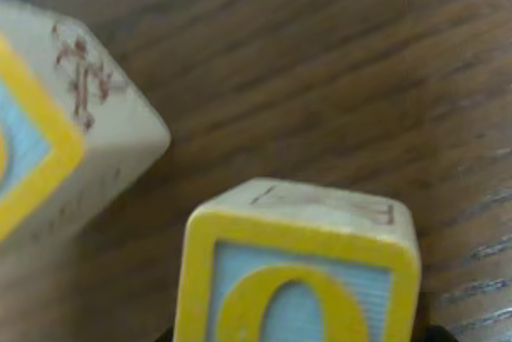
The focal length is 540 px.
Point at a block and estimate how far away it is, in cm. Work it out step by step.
Position in the image: (299, 287)
Endpoints: (179, 295), (409, 334)
Span in the image = sqrt((409 - 179)^2 + (334 - 295)^2) = 233 px
Real span: about 2.9 cm
Depth = focal length * real span / span in the image = 540 * 2.9 / 233 = 6.7 cm
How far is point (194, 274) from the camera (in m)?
0.069
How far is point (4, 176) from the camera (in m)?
0.073
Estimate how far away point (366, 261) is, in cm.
6.6
